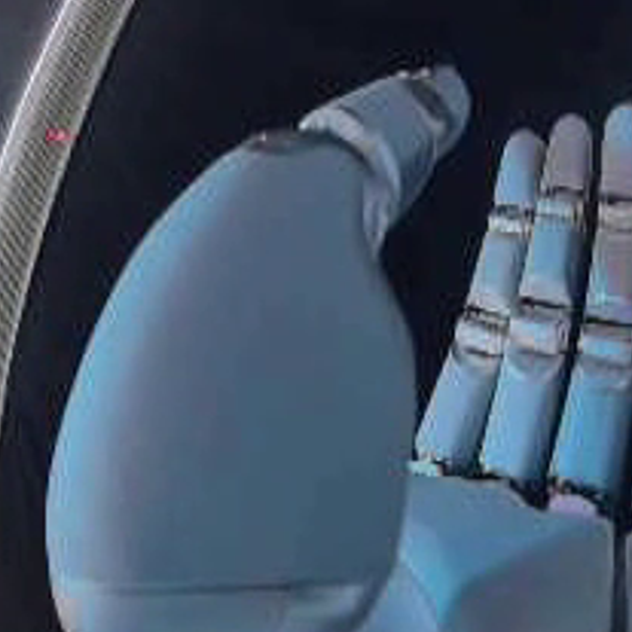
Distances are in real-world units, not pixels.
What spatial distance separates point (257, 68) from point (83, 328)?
27.61 inches

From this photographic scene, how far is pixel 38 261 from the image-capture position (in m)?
1.22

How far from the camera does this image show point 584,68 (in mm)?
544

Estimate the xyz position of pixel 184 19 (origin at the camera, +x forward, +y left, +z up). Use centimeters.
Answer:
(106.8, 41.5, 67.7)

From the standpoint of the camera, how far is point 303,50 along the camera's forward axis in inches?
32.69

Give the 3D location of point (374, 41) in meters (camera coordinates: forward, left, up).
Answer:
(0.750, -0.107, 0.444)

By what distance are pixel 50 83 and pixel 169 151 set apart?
2.040 feet

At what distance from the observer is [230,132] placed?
885mm

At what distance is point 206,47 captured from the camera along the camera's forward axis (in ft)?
3.25

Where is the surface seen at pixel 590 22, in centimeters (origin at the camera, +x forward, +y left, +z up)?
(54.3, -48.3, 41.2)

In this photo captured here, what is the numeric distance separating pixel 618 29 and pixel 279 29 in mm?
738

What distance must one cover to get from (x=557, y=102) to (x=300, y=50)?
0.55 meters

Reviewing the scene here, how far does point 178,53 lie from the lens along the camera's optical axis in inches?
41.23

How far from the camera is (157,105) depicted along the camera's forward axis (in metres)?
1.04

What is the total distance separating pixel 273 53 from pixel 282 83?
0.09 metres

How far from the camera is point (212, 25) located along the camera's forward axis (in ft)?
3.29

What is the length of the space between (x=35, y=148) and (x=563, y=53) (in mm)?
1494

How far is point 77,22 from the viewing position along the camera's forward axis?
1.17 m
